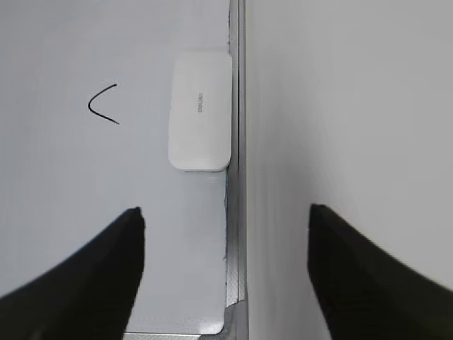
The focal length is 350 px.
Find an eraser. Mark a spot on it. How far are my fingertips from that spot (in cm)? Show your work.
Where the fingertips would meet: at (224, 229), depth: about 12.1 cm
Eraser: at (202, 114), depth: about 35.2 cm
Forward = object depth - fingertip depth = 35.2 - 12.1 = 23.1 cm
Right of the fingertips: about -2.5 cm
Down from the fingertips: about -6.8 cm
Total distance = sqrt(forward^2 + right^2 + down^2) = sqrt(23.1^2 + (-2.5)^2 + (-6.8)^2) = 24.2 cm
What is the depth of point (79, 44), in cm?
40.9
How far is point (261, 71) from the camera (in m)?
0.385
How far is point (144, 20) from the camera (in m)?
0.419
